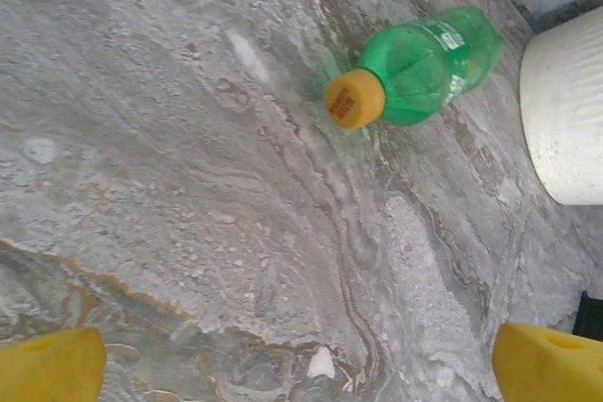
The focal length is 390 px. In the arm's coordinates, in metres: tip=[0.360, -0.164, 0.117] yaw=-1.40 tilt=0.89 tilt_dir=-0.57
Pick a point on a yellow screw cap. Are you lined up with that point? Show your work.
Yellow screw cap: pixel (355, 94)
Going straight down, the gripper lands at: (152, 310)
Gap right in the picture ≈ 0.084 m
Gap up in the picture ≈ 0.106 m
Picture right, in the arm's axes = (cos(yaw), sin(yaw)) = (cos(-1.40), sin(-1.40)) = (0.170, -0.985)
Picture up, in the arm's axes = (-sin(yaw), cos(yaw)) = (0.985, 0.170)
Move = gap right × picture right + gap up × picture up = 0.084 × (0.170, -0.985) + 0.106 × (0.985, 0.170) = (0.119, -0.065) m
Goal = tip + move = (0.360, -0.164) + (0.119, -0.065) = (0.479, -0.229) m
Distance to move = √(0.119² + (-0.065)²) = 0.136 m
Lined up (within 0.02 m)? 0.136 ≥ 0.02, so no
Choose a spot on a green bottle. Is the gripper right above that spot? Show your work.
Green bottle: pixel (421, 62)
Going straight down, the gripper lands at: (152, 310)
Gap right in the picture ≈ 0.123 m
Gap up in the picture ≈ 0.132 m
Picture right, in the arm's axes = (cos(yaw), sin(yaw)) = (cos(-1.40), sin(-1.40)) = (0.170, -0.985)
Picture up, in the arm's axes = (-sin(yaw), cos(yaw)) = (0.985, 0.170)
Move = gap right × picture right + gap up × picture up = 0.123 × (0.170, -0.985) + 0.132 × (0.985, 0.170) = (0.151, -0.099) m
Goal = tip + move = (0.360, -0.164) + (0.151, -0.099) = (0.511, -0.263) m
Distance to move = √(0.151² + (-0.099)²) = 0.181 m
Lined up (within 0.02 m)? 0.181 ≥ 0.02, so no
